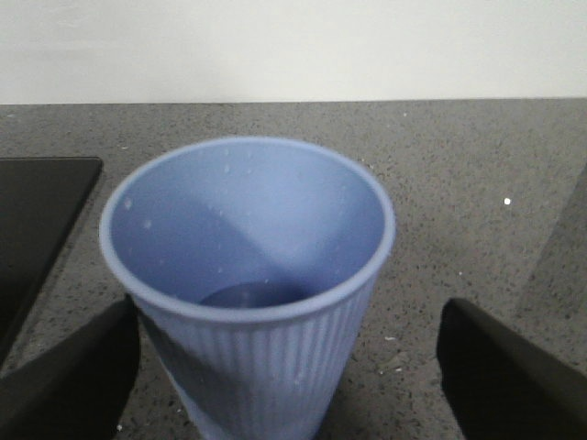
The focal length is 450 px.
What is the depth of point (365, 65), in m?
0.423
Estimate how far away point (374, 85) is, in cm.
43.6
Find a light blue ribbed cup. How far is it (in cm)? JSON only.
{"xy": [282, 219], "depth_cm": 16.8}
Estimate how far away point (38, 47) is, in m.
0.385
